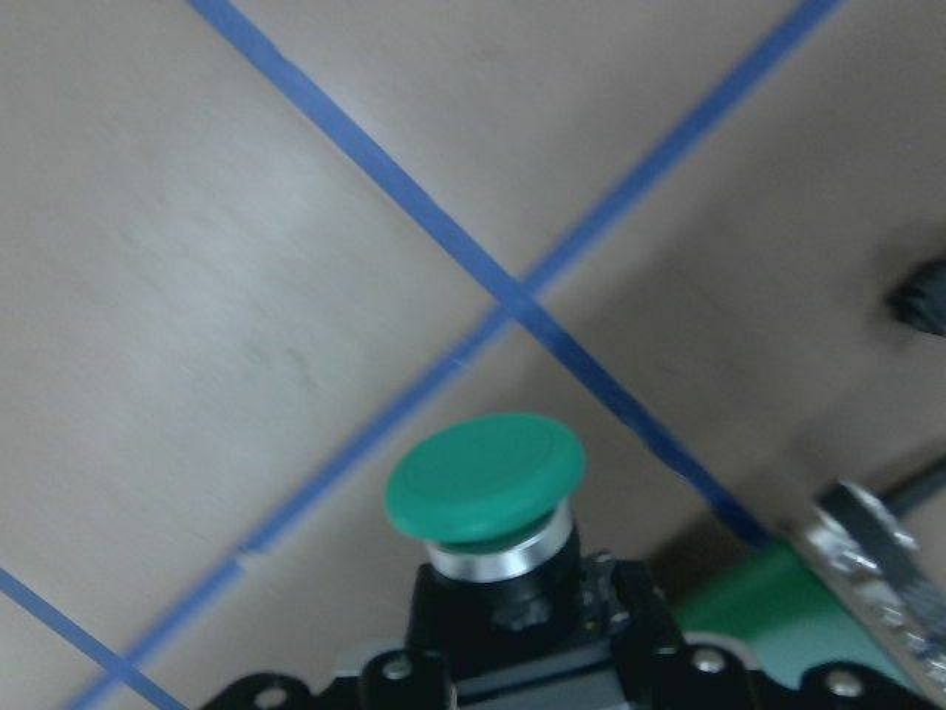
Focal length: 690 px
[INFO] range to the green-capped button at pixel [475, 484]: 14cm.
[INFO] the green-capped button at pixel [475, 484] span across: 4cm.
